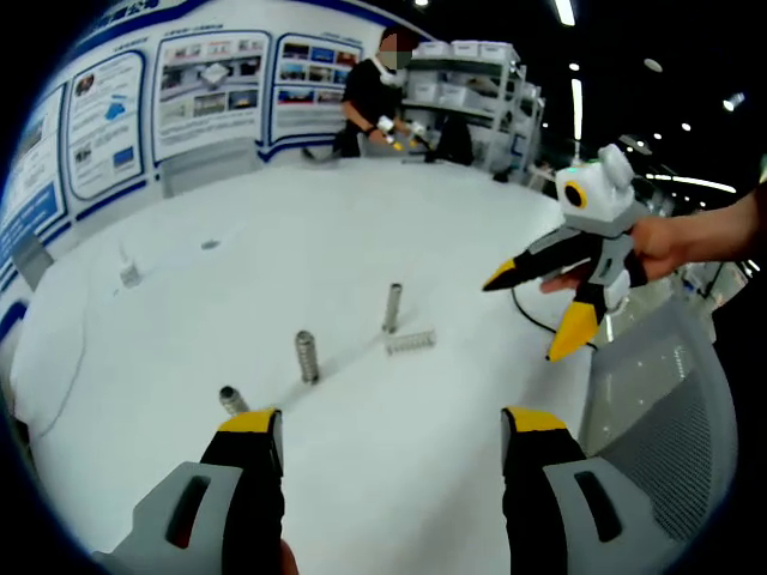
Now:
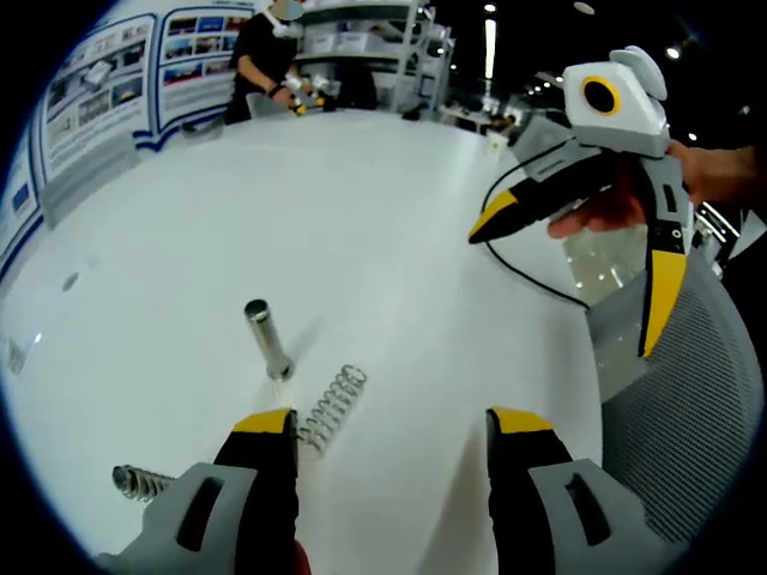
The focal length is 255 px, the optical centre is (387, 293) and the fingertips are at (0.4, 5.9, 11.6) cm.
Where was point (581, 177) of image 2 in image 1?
[564, 252]
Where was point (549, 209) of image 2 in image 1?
[539, 273]
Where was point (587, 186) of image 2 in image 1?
[569, 258]
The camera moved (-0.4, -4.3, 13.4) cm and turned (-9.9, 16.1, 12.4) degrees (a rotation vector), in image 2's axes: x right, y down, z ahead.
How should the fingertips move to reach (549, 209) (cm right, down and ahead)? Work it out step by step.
Match in image 1: (539, 273)
Lens distortion: too large to triangulate
Estimated depth: about 14.9 cm
Right of the camera: about 11.6 cm
Down from the camera: about -6.0 cm
From the fingertips = (right, down, depth) - fingertips = (11.6, -6.0, 14.9) - (0.4, 5.9, 11.6) = (11.2, -11.9, 3.3) cm
Is that point where the fingertips would close? no
